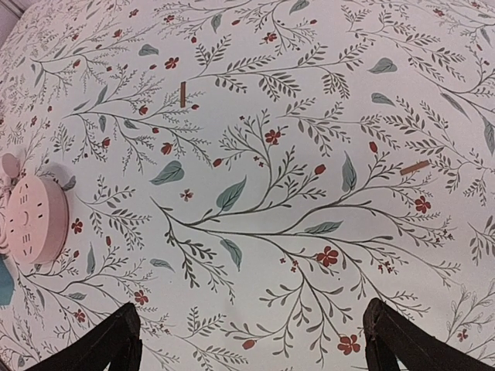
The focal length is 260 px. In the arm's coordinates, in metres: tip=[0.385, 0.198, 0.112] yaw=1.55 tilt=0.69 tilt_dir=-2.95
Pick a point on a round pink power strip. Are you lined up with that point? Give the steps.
Round pink power strip: at (36, 216)
Where the gripper would land, going straight down: (274, 283)
Offset right in the image ≈ -0.240 m
Offset up in the image ≈ 0.050 m
Image right, in the arm's axes = (cos(yaw), sin(yaw)) = (cos(1.55), sin(1.55)) = (0.021, 1.000)
Image up, in the arm's axes = (-sin(yaw), cos(yaw)) = (-1.000, 0.021)
Move = offset right × image right + offset up × image up = -0.240 × (0.021, 1.000) + 0.050 × (-1.000, 0.021) = (-0.055, -0.239) m
Goal = tip + move = (0.385, 0.198) + (-0.055, -0.239) = (0.330, -0.041) m
Length of the move = √((-0.055)² + (-0.239)²) = 0.245 m
Lined up (within 0.02 m)? 0.245 ≥ 0.02, so no
